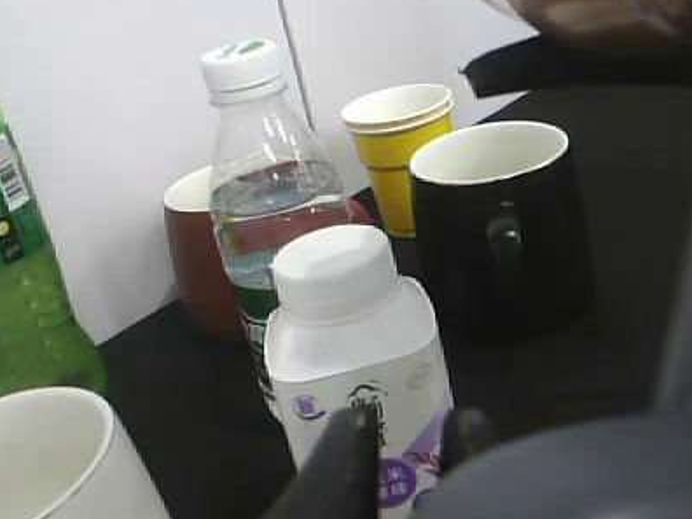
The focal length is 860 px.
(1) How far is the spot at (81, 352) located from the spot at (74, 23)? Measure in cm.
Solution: 19.1cm.
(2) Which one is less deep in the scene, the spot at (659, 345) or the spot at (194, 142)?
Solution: The spot at (659, 345).
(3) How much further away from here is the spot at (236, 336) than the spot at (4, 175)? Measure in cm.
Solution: 7.9cm.
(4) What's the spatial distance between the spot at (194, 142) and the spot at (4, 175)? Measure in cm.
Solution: 17.5cm.
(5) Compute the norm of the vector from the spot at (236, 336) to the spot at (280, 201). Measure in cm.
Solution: 14.4cm.
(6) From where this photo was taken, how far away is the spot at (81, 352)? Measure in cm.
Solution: 45.7cm.
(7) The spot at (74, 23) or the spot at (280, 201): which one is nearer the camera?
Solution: The spot at (280, 201).
